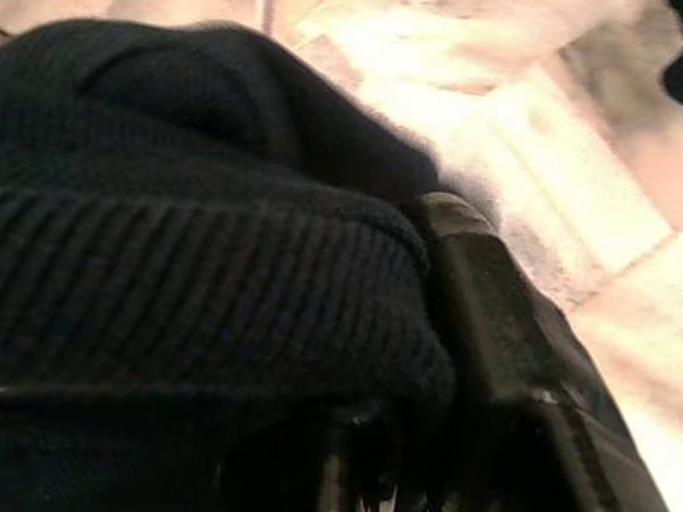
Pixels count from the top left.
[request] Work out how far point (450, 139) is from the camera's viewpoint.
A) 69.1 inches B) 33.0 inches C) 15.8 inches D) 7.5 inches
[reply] B
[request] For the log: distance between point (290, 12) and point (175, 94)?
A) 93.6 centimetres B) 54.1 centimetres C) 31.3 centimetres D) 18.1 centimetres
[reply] A
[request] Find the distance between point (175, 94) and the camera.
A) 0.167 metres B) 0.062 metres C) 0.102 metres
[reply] B
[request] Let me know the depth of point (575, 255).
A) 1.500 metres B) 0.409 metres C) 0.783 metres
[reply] C
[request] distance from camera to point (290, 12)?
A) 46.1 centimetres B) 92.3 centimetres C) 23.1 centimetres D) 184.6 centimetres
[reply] B
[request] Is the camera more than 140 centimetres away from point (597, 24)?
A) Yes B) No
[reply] B
